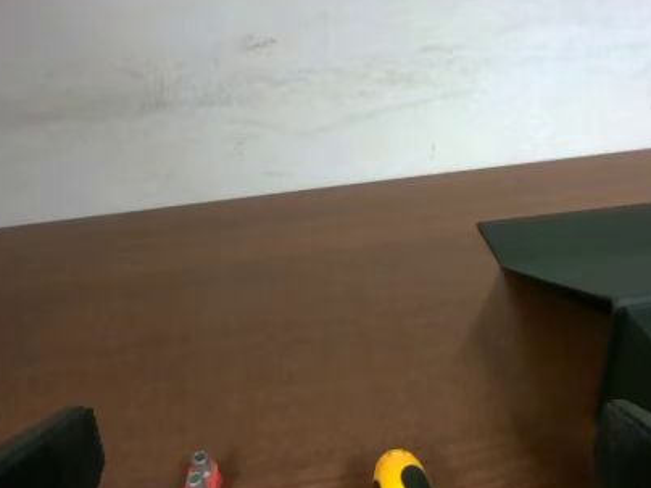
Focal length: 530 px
Operator: Could you tell me how far apart the surface at (107, 263) and the surface at (545, 78) really are? Measure in cm. Digits only.
Robot: 52.0
Operator: Could you tell me how far apart the surface at (609, 363) and the surface at (479, 442) really are? Measure in cm. Digits only.
Robot: 8.4
Operator: Could you tell me how far apart the surface at (10, 128) and the surface at (402, 148) really are? Measure in cm. Digits only.
Robot: 44.3
Operator: Where along the depth axis is the surface at (545, 78), counting from the camera? Measure in cm. Digits only.
Robot: 58.8
Operator: What's the z-distance of the surface at (402, 148) from the camera? Measure in cm. Digits only.
Robot: 62.5
Operator: Assess if the surface at (479, 442) is at a larger distance from the camera than the surface at (107, 263). (yes/no)
Robot: no
